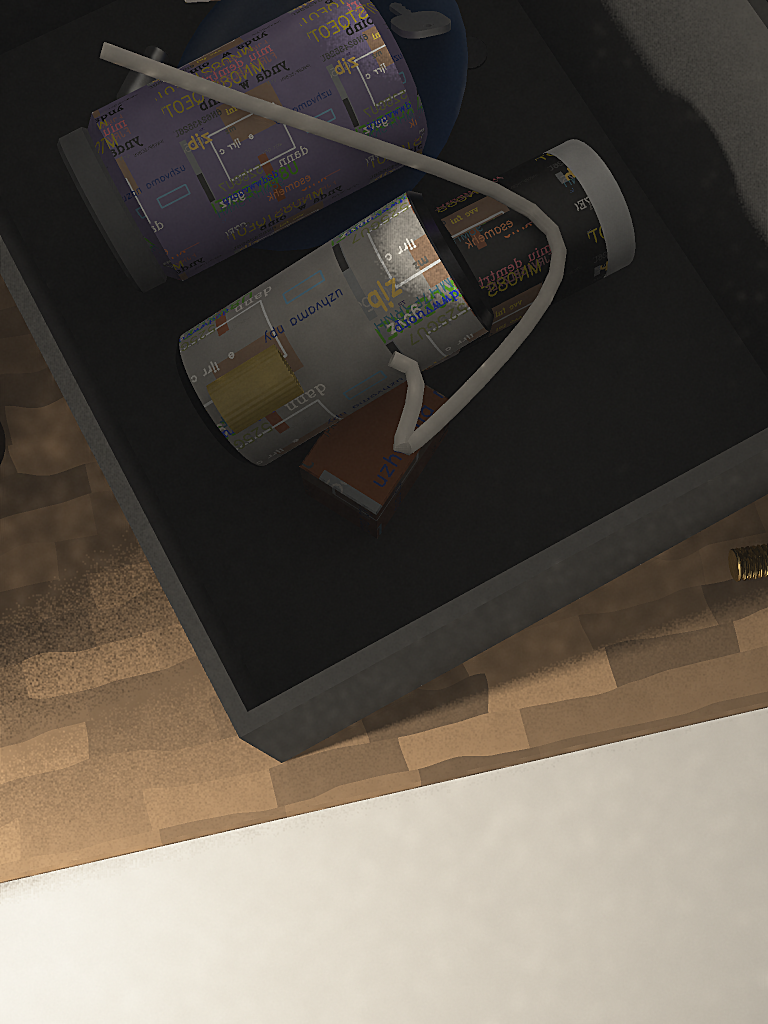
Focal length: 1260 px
Find the distance between the box @ column 368, row 461 and the camera.
roughly 55.5 cm
Find the distance between pixel column 749, row 1013 and the camera.
roughly 120.1 cm
Find the distance between pixel column 131, row 538 and the camera.
roughly 60.0 cm
Find the distance between the key @ column 418, row 22 and the camera.
roughly 58.4 cm
Find the distance between pixel column 319, row 750 and the camera.
roughly 57.6 cm
Find the distance between the can @ column 340, row 325 and the camera.
roughly 49.8 cm
Give me the range from the camera to pixel column 517, row 897.
roughly 122.7 cm
